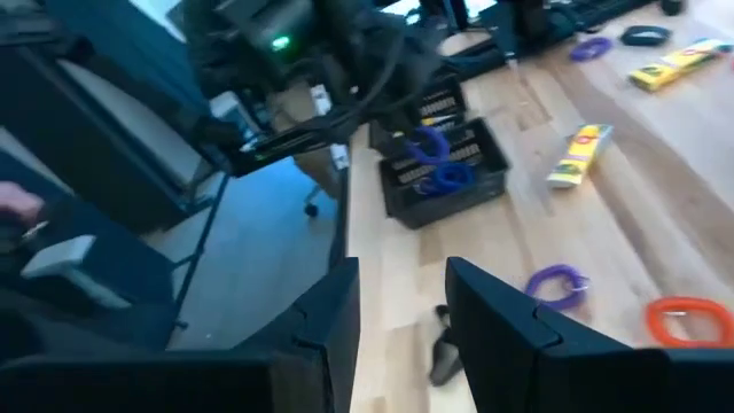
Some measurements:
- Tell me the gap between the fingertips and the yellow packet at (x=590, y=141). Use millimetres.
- ~407 millimetres
